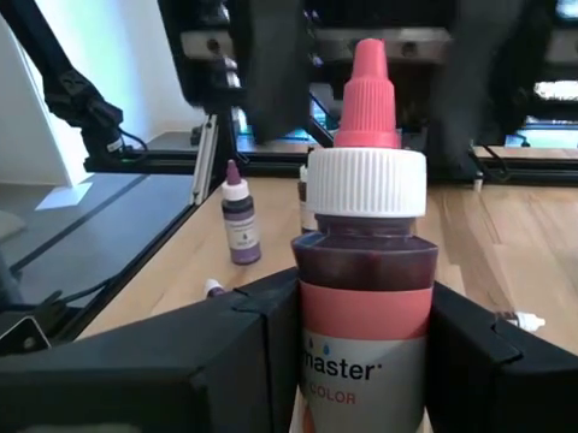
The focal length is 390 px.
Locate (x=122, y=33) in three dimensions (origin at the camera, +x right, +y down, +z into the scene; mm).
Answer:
(-1319, -1461, 3209)

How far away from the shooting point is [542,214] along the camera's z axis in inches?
19.42

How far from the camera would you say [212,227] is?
0.537 metres

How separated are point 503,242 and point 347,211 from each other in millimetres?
443

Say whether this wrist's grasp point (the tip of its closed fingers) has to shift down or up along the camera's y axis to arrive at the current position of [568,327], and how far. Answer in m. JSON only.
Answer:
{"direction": "down", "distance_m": 0.080}

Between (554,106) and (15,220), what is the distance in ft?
2.818

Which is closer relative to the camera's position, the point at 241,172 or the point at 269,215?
the point at 269,215

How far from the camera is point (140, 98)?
3.531m

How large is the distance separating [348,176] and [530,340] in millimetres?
45

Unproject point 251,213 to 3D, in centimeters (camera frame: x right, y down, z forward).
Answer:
(-4.0, -0.3, 43.3)

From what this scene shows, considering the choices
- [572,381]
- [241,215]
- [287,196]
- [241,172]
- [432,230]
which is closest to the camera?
[572,381]

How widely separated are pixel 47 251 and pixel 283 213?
1940 millimetres

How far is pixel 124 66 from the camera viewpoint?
327.9cm

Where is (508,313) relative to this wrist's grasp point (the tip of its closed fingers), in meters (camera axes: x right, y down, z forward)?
(0.173, 0.066, 0.218)

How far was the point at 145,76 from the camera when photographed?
11.457 feet

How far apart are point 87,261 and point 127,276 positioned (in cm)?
170.8

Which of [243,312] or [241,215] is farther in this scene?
[241,215]

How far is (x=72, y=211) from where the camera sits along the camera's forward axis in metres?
2.482

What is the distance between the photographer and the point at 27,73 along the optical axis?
2524 millimetres

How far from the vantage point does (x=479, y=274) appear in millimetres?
400

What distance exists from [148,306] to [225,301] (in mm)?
363

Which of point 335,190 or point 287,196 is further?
point 287,196

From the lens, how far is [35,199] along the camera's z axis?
2.703m

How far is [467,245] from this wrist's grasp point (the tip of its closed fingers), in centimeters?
39.2

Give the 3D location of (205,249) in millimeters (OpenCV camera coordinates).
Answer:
(-101, 41, 490)

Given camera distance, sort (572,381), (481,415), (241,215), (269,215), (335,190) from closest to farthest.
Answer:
1. (572,381)
2. (481,415)
3. (335,190)
4. (241,215)
5. (269,215)

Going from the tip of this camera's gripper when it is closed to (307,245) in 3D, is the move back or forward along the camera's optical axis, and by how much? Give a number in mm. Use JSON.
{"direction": "back", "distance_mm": 26}
